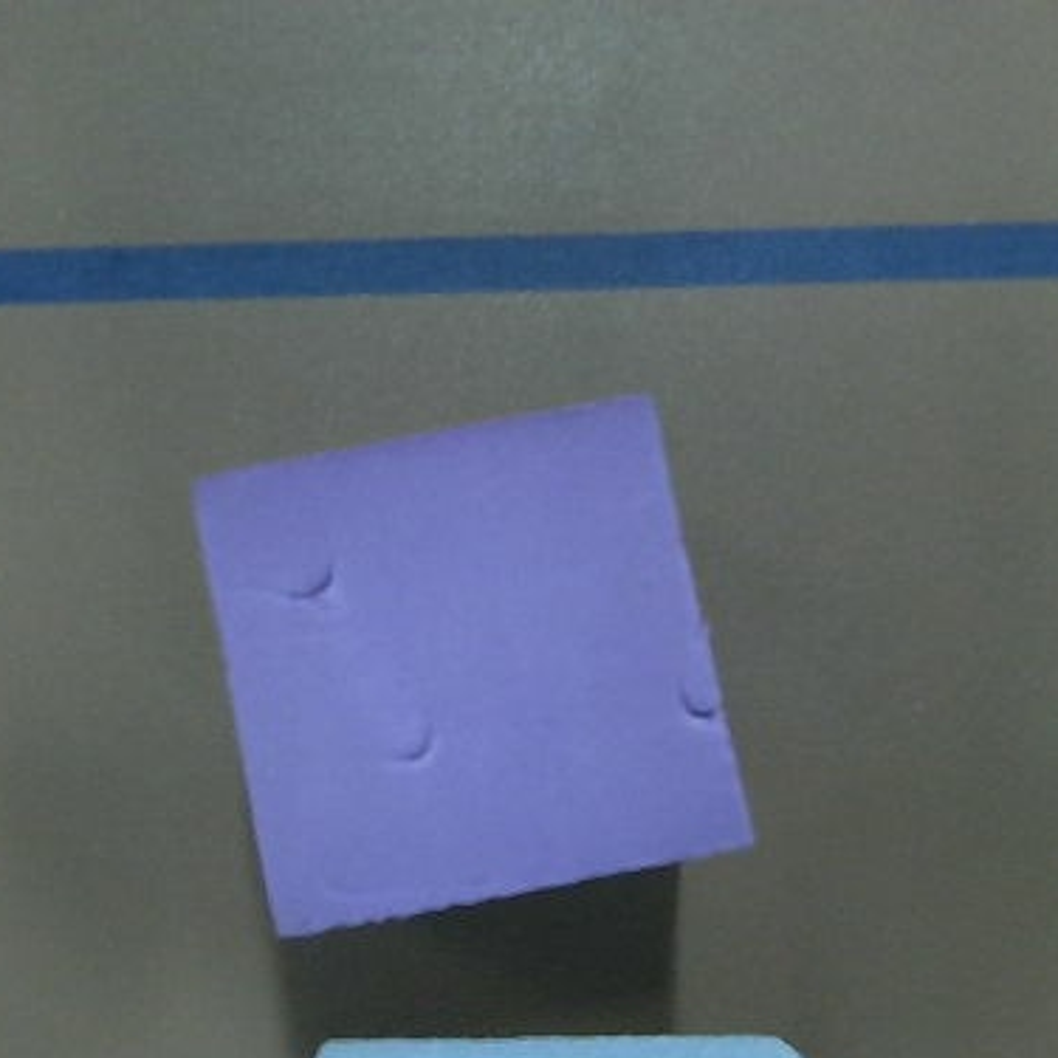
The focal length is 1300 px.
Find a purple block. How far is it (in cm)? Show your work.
Position in the image: (469, 647)
Opposite edges: (235, 709), (700, 619)
Apparent size = √((700 - 235)² + (709 - 619)²) = 474 px
True size ≈ 6.0 cm
Depth = focal length × true size / apparent size = 1300 × 6.0 / 474 = 16.5 cm
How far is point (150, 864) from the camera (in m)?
0.224
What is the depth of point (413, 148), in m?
0.232
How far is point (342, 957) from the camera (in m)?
0.222
